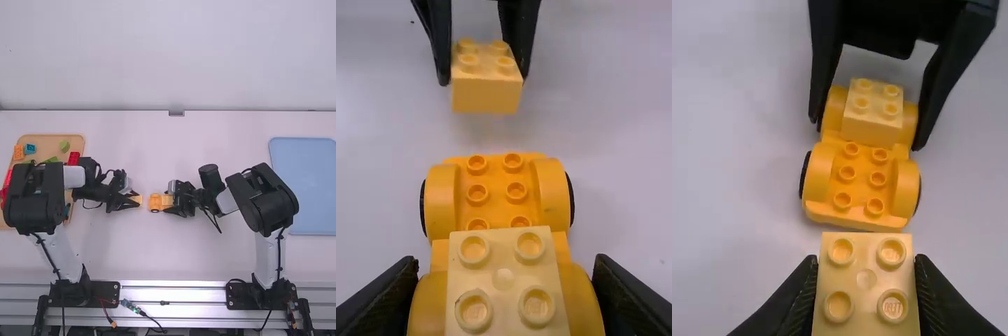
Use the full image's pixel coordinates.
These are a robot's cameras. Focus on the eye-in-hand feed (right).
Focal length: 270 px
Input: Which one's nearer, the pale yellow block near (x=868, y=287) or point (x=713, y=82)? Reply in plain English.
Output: Of the pale yellow block near (x=868, y=287) and point (x=713, y=82), nearest the camera position is the pale yellow block near (x=868, y=287).
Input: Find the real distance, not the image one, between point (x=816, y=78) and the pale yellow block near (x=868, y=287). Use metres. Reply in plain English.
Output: The distance from point (x=816, y=78) to the pale yellow block near (x=868, y=287) is 0.113 m.
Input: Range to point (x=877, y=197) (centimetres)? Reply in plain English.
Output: Measured from the camera, point (x=877, y=197) is 13.9 cm away.
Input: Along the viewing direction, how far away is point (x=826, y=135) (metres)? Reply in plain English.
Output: The range from the camera to point (x=826, y=135) is 0.159 m.
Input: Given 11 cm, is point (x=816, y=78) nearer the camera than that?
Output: No
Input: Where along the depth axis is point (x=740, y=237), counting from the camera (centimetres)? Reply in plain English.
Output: Seen from the camera, point (x=740, y=237) lies at a depth of 14.0 cm.
